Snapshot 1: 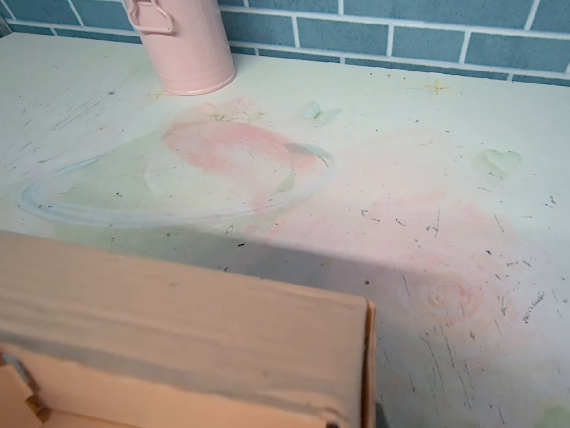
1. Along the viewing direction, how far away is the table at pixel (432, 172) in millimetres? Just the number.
286
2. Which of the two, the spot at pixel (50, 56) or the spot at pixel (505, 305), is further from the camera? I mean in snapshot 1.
spot at pixel (50, 56)
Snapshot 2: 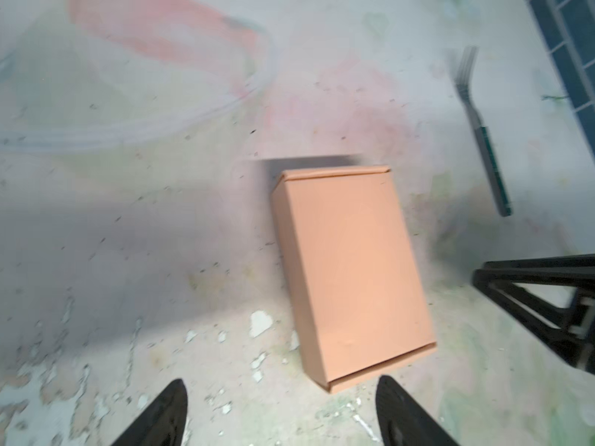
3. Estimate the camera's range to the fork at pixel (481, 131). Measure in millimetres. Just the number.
370
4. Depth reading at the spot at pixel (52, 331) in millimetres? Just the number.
152
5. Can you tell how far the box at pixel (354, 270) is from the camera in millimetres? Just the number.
198
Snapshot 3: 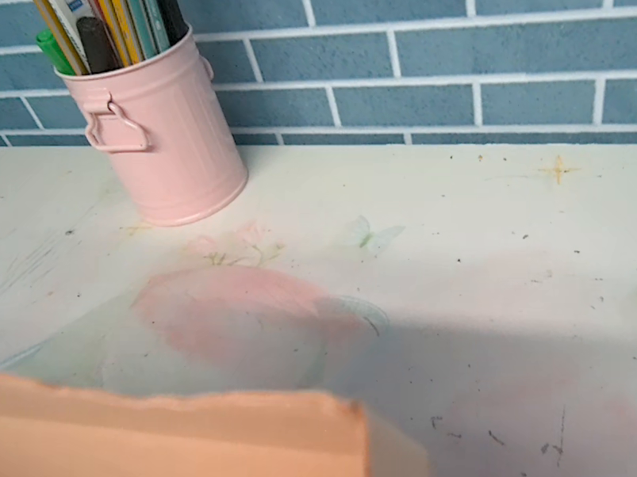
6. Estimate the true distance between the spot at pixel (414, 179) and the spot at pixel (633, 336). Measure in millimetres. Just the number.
205
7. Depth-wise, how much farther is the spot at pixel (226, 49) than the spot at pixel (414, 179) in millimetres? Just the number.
73
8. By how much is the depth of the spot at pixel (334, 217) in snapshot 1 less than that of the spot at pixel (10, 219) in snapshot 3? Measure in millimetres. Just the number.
270
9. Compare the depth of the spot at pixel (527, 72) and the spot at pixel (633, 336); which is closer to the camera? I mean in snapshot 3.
spot at pixel (633, 336)
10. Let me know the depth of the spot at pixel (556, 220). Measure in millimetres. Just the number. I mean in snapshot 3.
343
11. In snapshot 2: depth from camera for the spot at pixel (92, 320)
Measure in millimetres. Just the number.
161
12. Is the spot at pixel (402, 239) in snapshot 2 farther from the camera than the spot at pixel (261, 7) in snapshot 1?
No.
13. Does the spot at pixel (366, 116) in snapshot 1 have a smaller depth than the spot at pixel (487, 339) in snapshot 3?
No.
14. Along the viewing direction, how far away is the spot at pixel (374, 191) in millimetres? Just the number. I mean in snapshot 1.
280
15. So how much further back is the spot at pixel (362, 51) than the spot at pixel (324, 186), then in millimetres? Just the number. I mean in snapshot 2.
129
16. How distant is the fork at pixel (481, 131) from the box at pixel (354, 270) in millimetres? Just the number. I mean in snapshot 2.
306
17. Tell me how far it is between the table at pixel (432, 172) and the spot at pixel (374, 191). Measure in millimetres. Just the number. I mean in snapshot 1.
61
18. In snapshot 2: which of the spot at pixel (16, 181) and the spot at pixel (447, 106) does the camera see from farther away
spot at pixel (447, 106)
